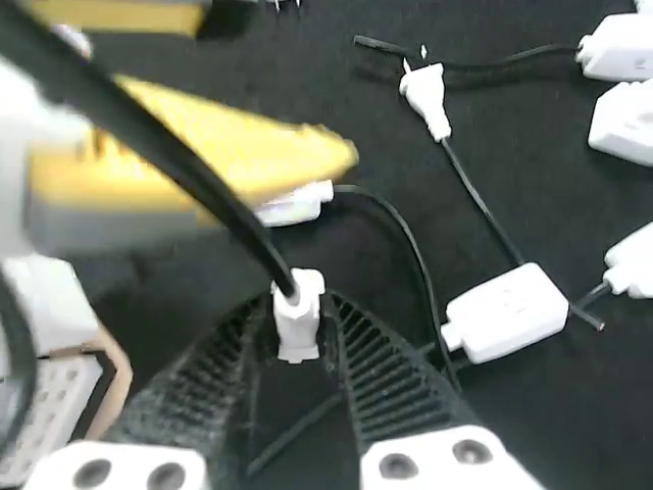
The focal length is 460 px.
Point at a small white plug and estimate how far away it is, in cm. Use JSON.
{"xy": [298, 311], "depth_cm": 12.0}
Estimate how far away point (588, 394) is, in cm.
23.5
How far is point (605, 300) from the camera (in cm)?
24.6
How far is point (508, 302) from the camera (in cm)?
21.6
